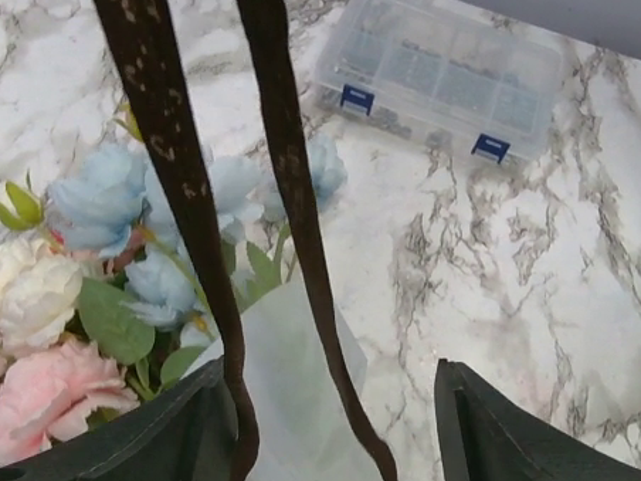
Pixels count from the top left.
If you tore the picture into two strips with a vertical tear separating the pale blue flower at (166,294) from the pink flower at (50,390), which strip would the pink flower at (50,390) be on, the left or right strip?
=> left
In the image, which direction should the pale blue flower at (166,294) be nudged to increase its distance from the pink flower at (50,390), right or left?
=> right
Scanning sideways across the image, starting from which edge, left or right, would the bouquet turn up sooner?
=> left
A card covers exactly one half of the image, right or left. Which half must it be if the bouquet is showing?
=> right
